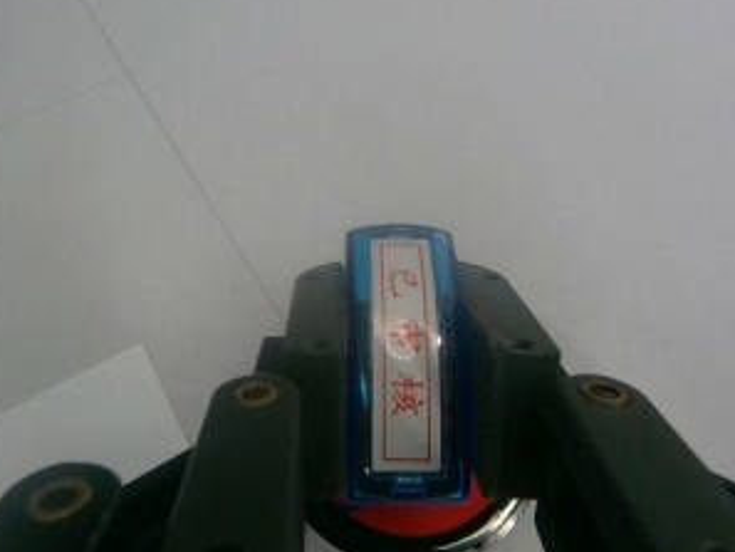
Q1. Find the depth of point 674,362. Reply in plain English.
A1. 6.3 inches, roughly.

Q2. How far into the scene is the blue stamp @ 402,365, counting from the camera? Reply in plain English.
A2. About 3.5 inches from the camera.

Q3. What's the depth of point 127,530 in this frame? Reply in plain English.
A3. Roughly 2.3 inches from the viewpoint.

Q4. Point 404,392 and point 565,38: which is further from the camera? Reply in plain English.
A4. It's point 565,38.

